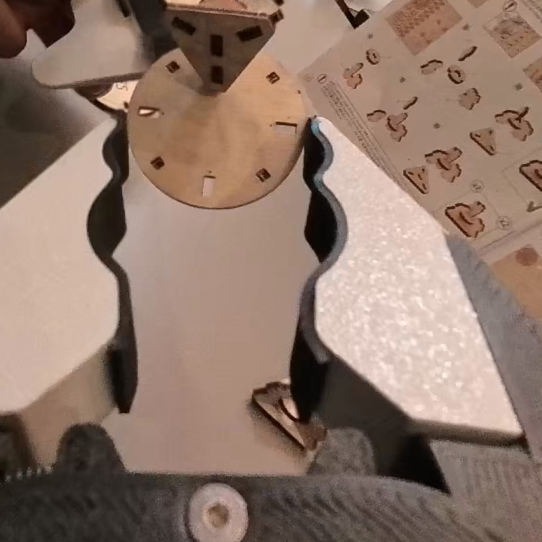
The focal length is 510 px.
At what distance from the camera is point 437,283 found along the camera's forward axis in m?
0.087

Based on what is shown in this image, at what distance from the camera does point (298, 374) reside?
0.278 ft

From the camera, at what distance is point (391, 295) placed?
0.275 ft

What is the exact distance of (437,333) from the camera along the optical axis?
0.079 m

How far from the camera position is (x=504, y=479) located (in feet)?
0.216

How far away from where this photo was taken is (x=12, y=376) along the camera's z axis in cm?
6.8

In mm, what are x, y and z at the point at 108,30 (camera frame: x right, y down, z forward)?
(-63, -94, 176)

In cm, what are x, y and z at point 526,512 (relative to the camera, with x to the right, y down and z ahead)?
(2.6, 2.4, 6.4)

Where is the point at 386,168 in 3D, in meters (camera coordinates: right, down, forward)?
(0.076, -0.075, 0.350)

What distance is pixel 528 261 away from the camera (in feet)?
1.021

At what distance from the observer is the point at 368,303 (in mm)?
82

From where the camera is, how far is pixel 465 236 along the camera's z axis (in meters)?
0.328
